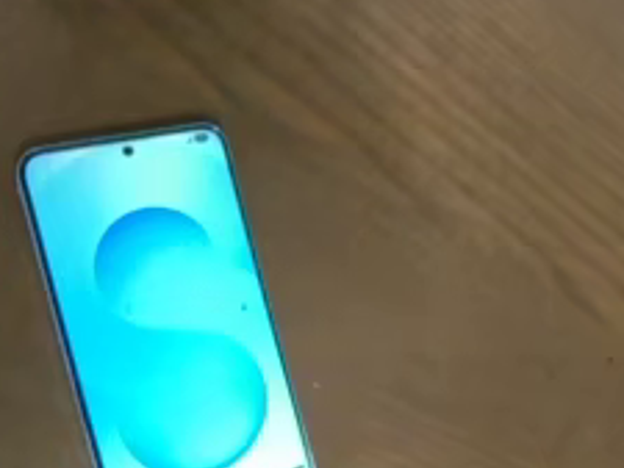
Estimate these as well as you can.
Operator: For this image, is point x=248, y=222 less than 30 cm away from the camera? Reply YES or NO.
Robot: NO.
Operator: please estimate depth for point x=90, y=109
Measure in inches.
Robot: ~13.3 in.
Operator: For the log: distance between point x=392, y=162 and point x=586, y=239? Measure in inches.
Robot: ~4.4 in.
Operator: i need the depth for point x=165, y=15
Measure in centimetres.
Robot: ~35.4 cm.
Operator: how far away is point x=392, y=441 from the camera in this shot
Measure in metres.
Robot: ~0.367 m.
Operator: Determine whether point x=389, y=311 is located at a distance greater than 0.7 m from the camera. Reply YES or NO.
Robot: NO.
